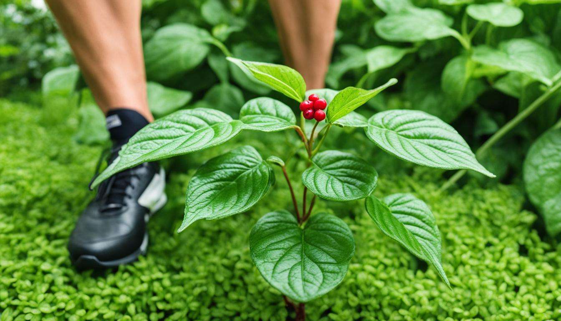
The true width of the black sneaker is 9.2 centimeters.
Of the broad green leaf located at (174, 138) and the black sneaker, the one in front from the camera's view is the broad green leaf.
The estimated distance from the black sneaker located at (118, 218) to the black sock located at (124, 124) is 13.4 centimeters.
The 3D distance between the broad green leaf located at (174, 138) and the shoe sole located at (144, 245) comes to 26.4 centimeters.
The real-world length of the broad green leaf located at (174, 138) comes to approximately 16.5 centimeters.
